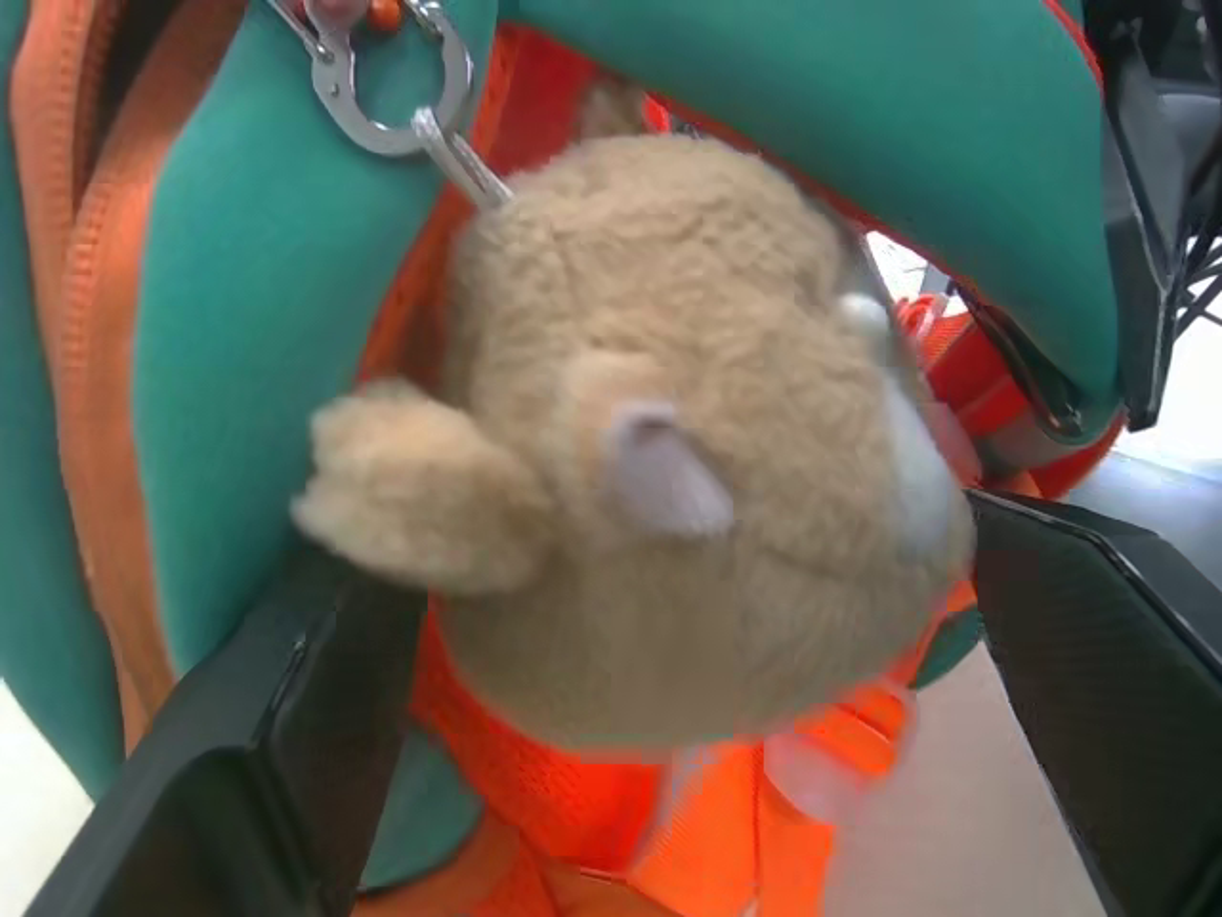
Find the true width of the beige plush toy. Answer in inches.
=> About 2.5 inches.
